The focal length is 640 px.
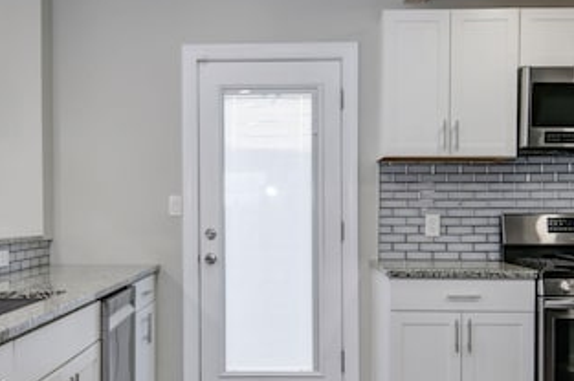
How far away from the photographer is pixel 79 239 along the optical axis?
11.3 feet

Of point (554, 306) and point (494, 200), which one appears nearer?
point (554, 306)

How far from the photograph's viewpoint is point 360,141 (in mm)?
3496

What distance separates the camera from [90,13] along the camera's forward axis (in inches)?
138

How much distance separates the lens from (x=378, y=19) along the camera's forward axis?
353 cm

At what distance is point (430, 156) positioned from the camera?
129 inches

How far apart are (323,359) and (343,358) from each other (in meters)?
0.11

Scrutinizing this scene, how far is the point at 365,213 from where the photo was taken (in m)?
3.50

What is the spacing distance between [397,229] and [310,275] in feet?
1.74

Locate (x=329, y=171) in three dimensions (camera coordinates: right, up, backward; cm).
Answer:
(22, 10, -349)

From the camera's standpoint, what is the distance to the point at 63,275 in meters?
2.88

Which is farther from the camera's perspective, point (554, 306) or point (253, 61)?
point (253, 61)

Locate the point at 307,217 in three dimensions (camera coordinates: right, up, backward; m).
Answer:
(0.11, -0.15, -3.50)

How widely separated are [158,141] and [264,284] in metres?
0.98

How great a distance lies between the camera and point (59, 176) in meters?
3.47

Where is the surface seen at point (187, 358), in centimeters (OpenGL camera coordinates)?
(-54, -91, -342)

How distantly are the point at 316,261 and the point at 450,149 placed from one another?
909mm

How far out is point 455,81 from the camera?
3267 mm

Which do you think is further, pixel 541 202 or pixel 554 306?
pixel 541 202

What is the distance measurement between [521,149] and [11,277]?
2.53 m

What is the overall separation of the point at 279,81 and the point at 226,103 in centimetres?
31
